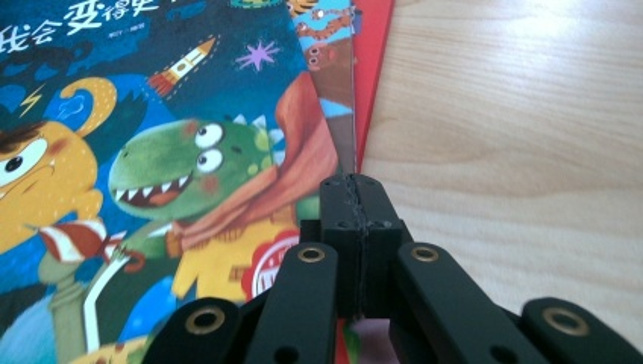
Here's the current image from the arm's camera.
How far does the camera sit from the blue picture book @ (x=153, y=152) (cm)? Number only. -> 14
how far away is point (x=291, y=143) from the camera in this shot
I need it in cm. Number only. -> 13
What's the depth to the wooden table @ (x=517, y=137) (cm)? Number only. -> 15
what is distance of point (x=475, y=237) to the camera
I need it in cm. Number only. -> 13
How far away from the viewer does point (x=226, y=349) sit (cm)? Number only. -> 5
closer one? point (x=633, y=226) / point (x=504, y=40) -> point (x=633, y=226)
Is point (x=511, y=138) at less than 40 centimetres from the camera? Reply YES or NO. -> YES
